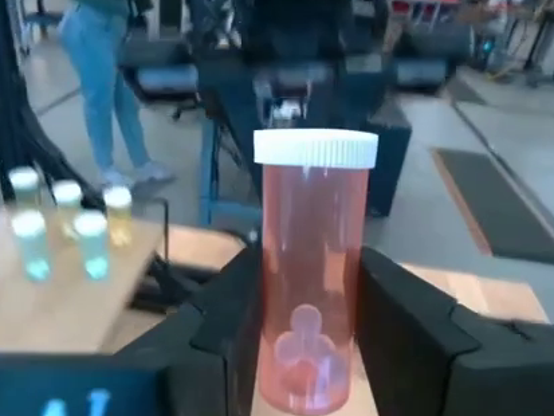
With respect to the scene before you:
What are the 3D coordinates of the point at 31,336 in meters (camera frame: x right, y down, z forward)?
(-0.207, 0.108, 0.357)

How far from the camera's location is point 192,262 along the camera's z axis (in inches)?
26.98

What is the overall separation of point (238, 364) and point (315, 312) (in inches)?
0.96

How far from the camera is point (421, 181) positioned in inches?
115.79

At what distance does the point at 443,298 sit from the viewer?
0.258ft

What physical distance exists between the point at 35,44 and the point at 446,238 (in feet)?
15.199

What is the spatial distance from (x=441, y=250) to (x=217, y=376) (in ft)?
7.768

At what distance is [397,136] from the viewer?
84.27 inches

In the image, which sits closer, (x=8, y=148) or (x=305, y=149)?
(x=305, y=149)

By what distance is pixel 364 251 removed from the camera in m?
0.101

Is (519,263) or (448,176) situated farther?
(448,176)

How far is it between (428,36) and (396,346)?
192 mm

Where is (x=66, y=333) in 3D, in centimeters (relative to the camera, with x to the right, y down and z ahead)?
(-18.0, 10.7, 36.4)

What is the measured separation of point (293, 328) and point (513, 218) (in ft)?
9.520

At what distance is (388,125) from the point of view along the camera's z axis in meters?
2.121

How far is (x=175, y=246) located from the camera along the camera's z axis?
72.0cm

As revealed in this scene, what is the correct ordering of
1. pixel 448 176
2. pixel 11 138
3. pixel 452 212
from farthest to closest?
pixel 448 176
pixel 452 212
pixel 11 138

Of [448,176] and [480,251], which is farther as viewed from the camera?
[448,176]

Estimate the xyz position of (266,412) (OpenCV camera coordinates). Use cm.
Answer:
(-1.2, 22.7, 48.3)

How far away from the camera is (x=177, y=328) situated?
0.066 metres

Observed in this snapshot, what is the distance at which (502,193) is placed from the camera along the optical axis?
290.4cm

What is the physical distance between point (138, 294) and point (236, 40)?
1.499 ft

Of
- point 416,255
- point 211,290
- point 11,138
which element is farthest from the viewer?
point 416,255
